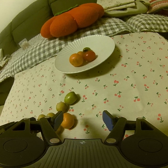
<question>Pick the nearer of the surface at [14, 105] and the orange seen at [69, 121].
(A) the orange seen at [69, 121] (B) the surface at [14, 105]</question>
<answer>(A) the orange seen at [69, 121]</answer>
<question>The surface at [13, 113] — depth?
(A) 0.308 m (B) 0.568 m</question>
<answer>(A) 0.308 m</answer>
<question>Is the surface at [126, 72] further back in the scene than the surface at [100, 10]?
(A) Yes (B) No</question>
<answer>(B) No</answer>
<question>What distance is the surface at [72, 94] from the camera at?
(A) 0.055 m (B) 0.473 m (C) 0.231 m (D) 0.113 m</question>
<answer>(C) 0.231 m</answer>
